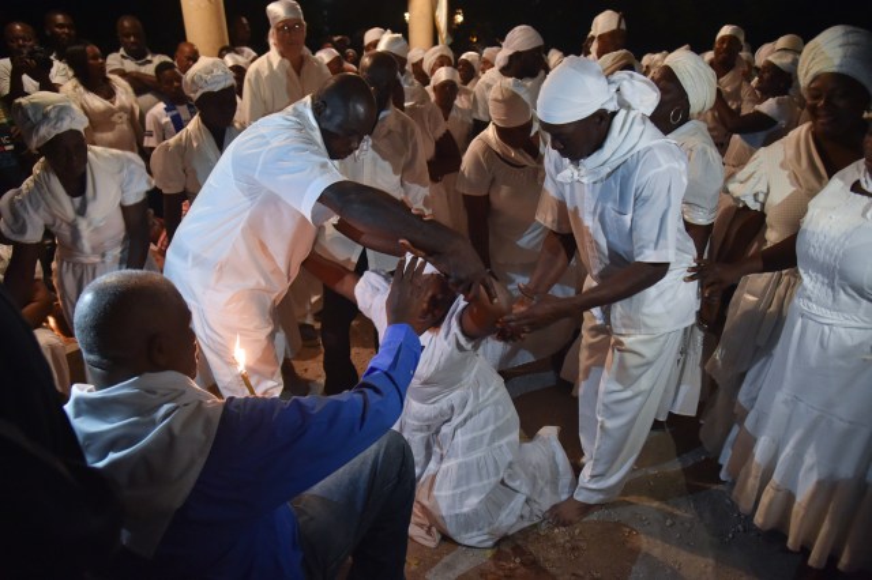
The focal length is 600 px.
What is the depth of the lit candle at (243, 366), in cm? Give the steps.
Endpoints: (236, 336), (252, 396)
Physical span: about 20.6 cm
Span in the image = sqrt((252 - 236)^2 + (396 - 336)^2) = 62 px
Distance from the camera = focal length * physical span / span in the image = 600 * 20.6 / 62 = 199.4 cm
